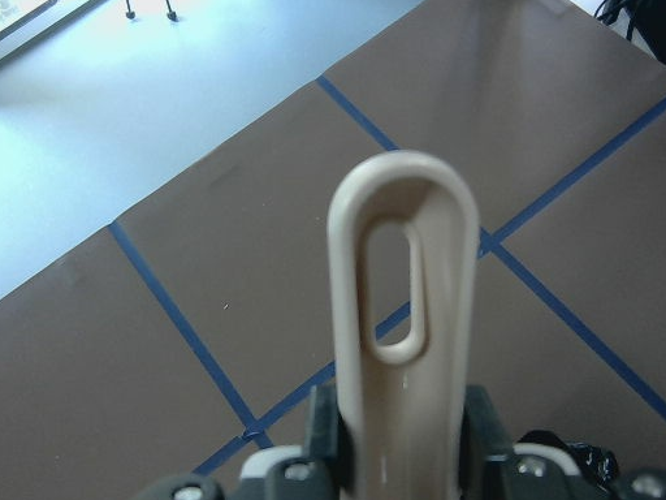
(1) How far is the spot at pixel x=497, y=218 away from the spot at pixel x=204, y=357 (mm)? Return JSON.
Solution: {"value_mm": 263}
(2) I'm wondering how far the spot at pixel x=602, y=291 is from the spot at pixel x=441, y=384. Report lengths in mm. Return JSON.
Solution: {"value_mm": 360}
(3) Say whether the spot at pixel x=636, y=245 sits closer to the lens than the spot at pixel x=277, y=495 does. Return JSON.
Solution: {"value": false}
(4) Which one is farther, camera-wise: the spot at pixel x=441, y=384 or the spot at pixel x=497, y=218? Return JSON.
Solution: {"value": "spot at pixel x=497, y=218"}
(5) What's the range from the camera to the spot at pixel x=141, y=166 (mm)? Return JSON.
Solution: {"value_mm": 1651}
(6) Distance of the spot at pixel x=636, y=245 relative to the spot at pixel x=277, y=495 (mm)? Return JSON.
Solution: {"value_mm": 443}
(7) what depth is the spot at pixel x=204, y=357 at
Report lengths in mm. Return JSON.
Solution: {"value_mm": 488}
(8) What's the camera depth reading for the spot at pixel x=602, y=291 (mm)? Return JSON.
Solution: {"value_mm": 455}
